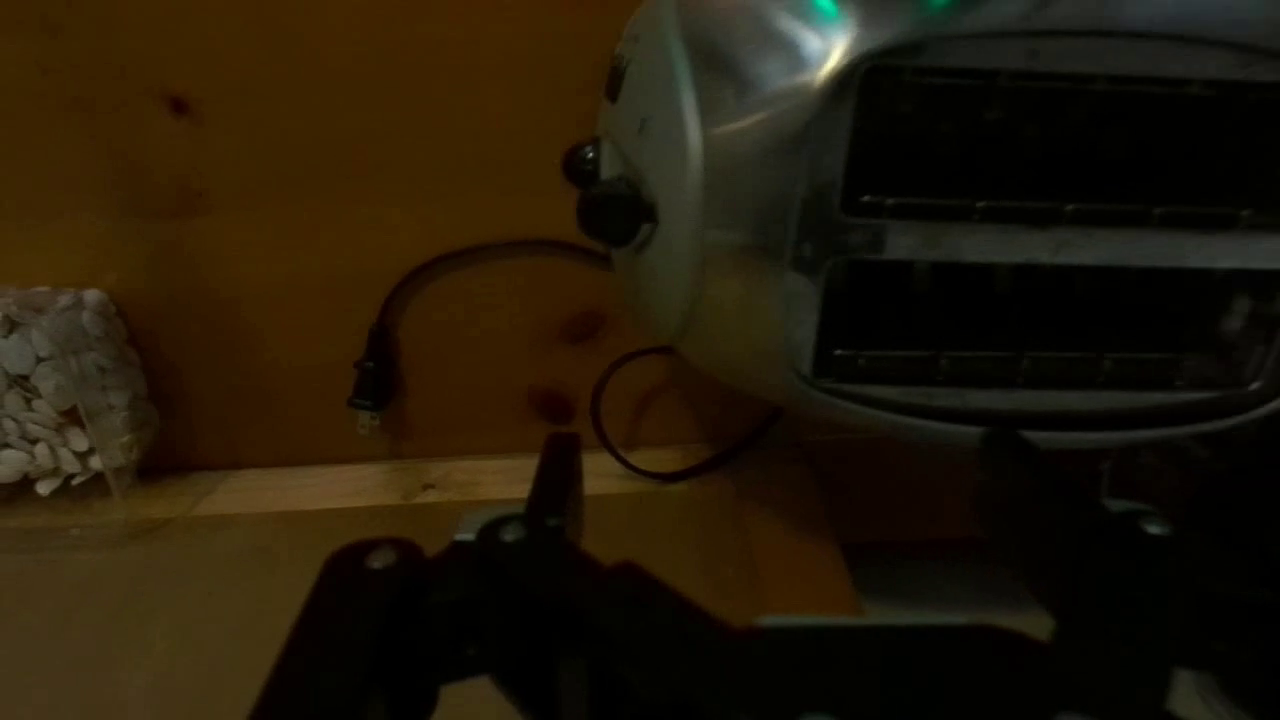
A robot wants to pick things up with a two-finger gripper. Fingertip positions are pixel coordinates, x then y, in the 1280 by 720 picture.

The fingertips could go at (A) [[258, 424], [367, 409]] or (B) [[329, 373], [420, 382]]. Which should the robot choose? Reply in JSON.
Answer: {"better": "B", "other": "finger_hits_object"}

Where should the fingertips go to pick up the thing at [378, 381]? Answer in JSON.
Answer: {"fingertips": [[338, 369], [413, 380]]}

